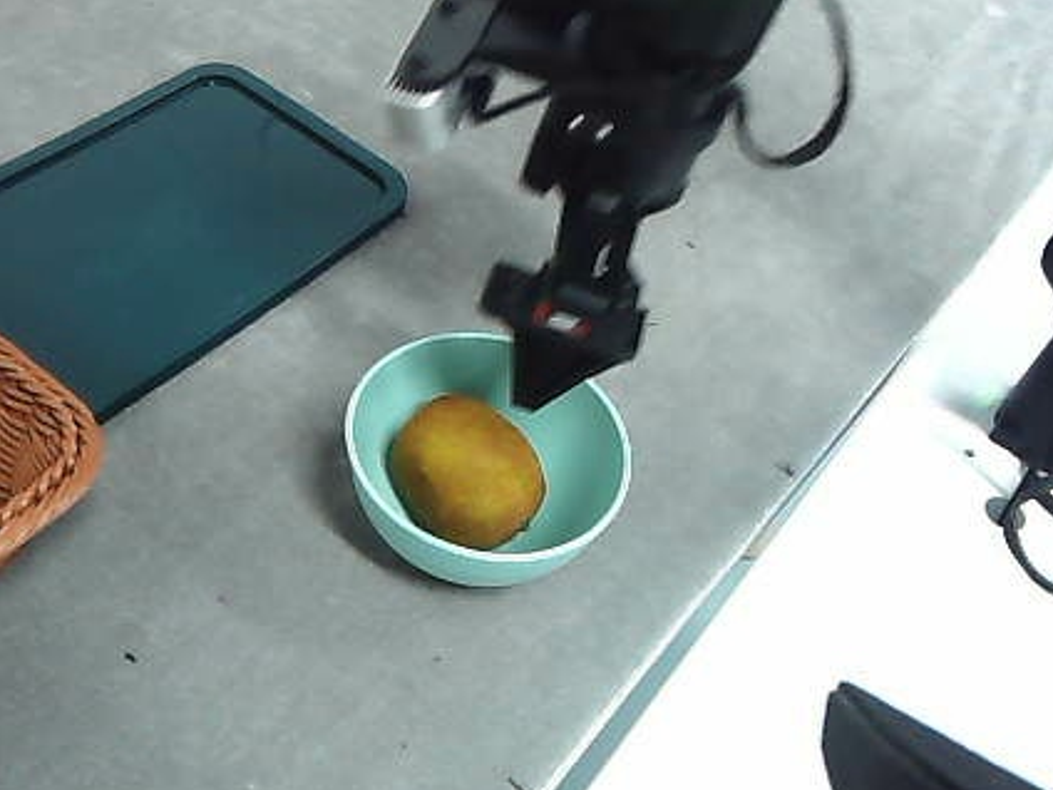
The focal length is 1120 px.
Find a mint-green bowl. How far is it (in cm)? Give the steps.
Location: (577, 435)
Edges: (352, 393), (604, 529)
Size in pixels = √((604 - 352)² + (529 - 393)²) = 286 px
Real size ≈ 12.0 cm
Distance = focal length × real size / size in pixels = 1120 × 12.0 / 286 = 47.0 cm
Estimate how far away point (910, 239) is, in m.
0.678
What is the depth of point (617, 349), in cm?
45.7
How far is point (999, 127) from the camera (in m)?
0.769
